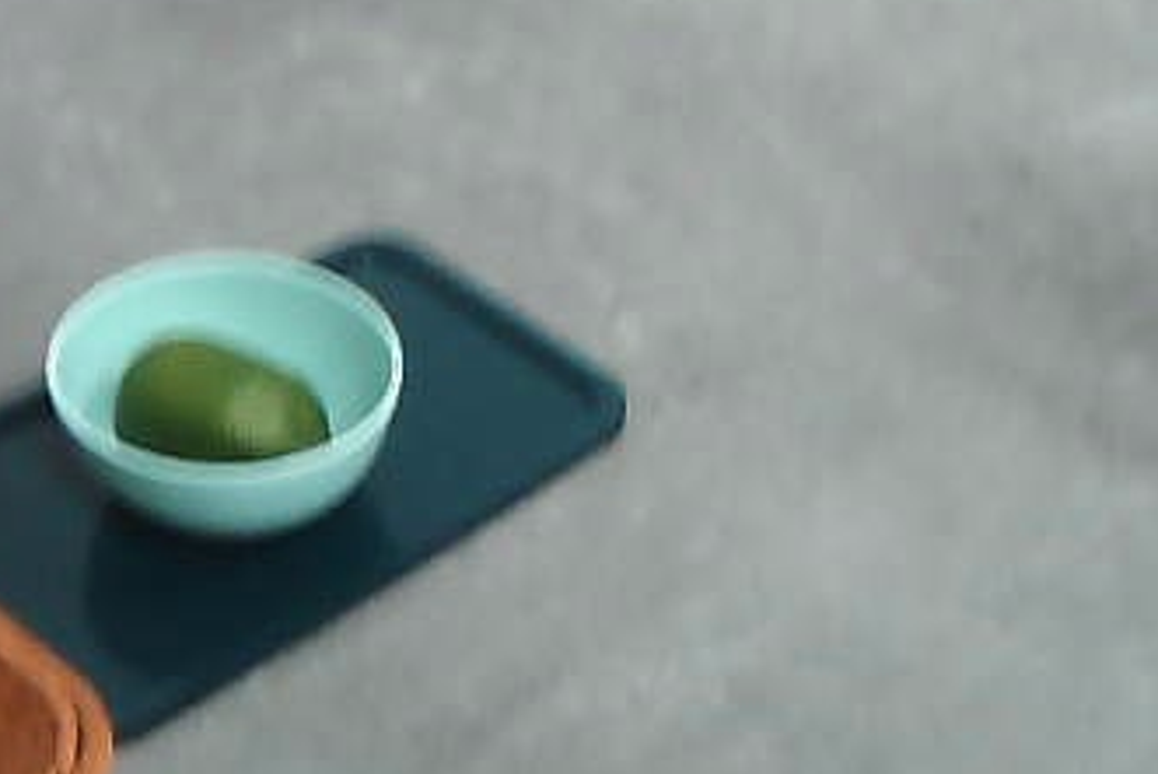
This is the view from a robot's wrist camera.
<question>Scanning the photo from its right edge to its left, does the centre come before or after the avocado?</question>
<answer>Before.</answer>
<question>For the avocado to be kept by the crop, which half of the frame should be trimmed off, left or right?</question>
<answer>Right.</answer>
